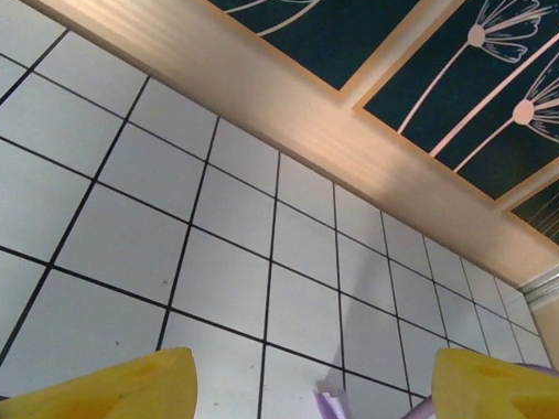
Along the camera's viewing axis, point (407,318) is 23 inches out.
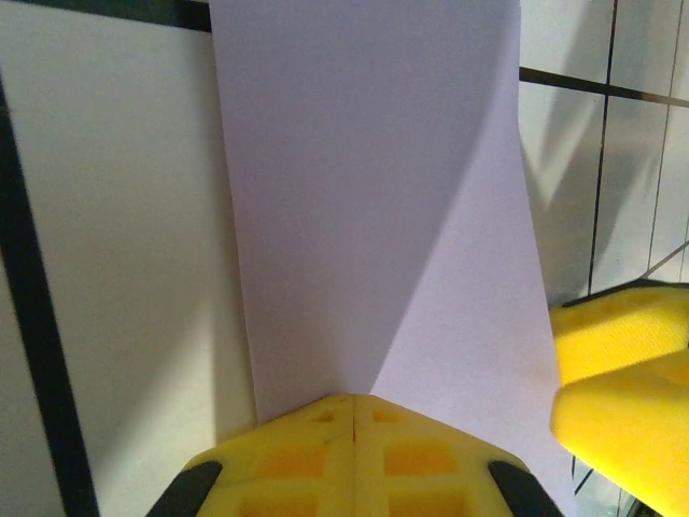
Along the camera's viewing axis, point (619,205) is 8 inches out.
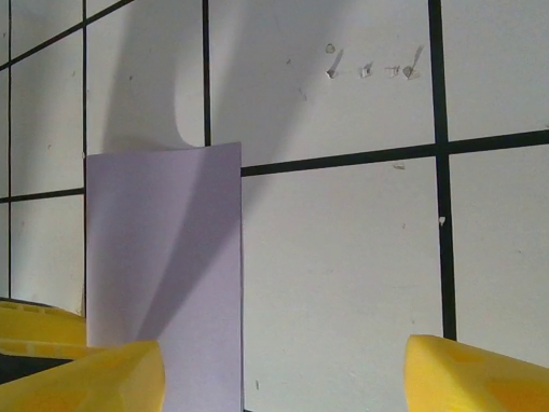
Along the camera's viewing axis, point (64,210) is 10 inches out.
